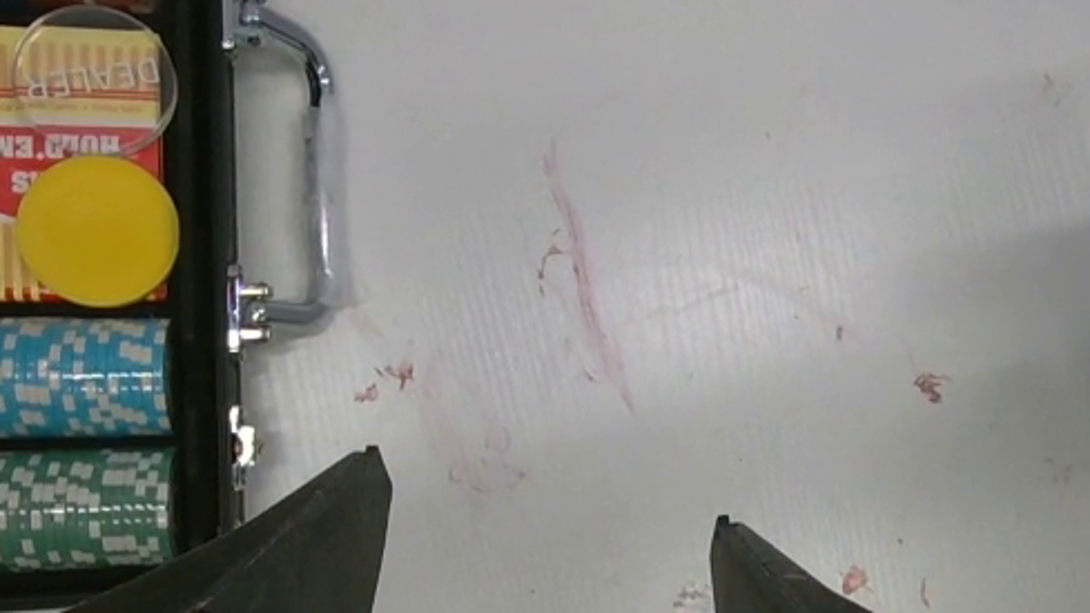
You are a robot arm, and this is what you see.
the black case @ (188, 21) z-depth:
0.29 m
the yellow disc @ (99, 224) depth value:
0.28 m
grip width for the yellow disc @ (99, 224):
0.05 m
Euclidean distance the yellow disc @ (99, 224) to the black case @ (188, 21):
0.07 m
